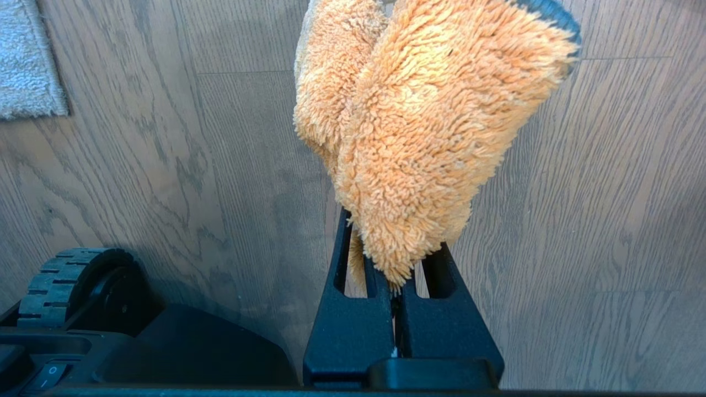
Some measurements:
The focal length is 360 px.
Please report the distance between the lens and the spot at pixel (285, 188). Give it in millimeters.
443 millimeters
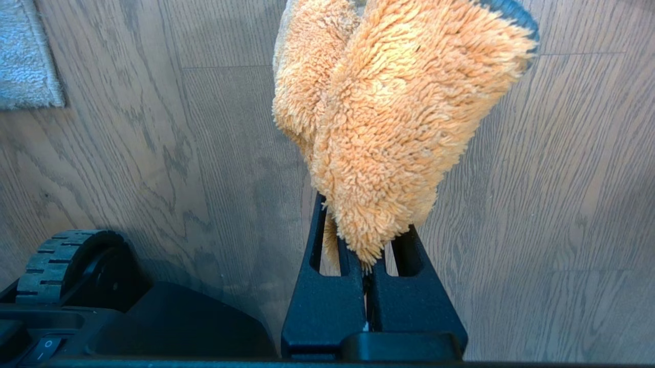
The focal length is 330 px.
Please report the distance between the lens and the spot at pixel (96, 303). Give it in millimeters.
416 millimeters
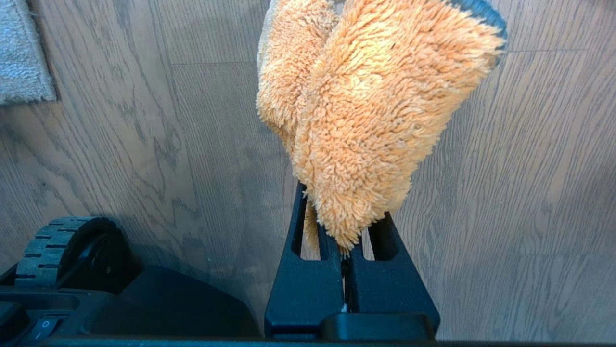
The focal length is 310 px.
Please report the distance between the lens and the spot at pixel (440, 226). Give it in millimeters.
483 millimeters
